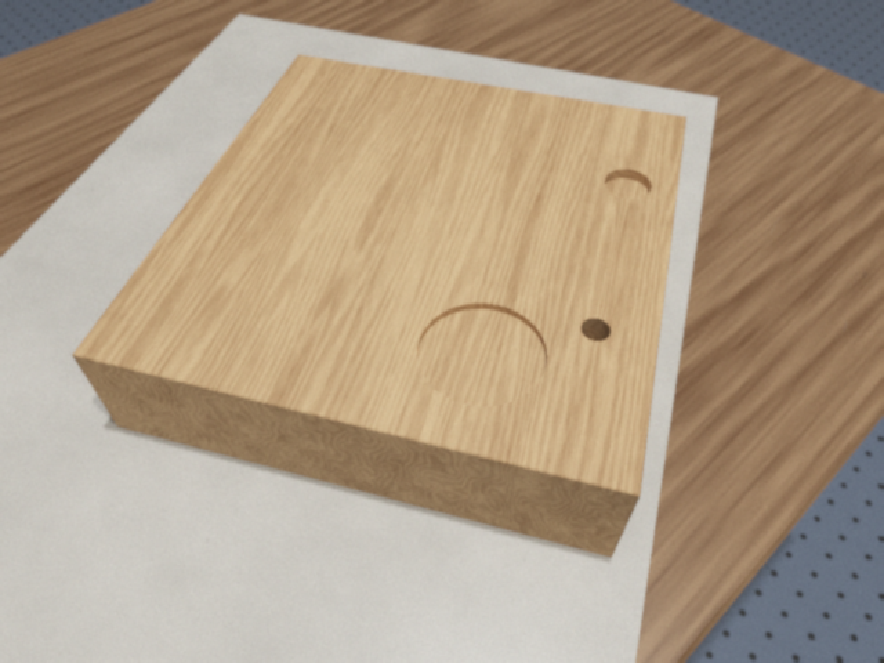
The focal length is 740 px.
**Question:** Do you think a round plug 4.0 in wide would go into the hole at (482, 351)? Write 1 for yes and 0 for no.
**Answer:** 0

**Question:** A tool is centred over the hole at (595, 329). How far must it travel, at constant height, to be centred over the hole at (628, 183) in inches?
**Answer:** 3.5 in

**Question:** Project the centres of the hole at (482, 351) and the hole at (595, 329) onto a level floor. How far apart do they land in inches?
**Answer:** 1.8 in

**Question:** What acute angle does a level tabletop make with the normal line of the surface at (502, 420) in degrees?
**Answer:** 90 degrees

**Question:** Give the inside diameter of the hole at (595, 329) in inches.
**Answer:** 0.5 in

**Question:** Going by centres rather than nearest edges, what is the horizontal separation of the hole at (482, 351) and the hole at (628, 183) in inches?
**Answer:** 4.7 in

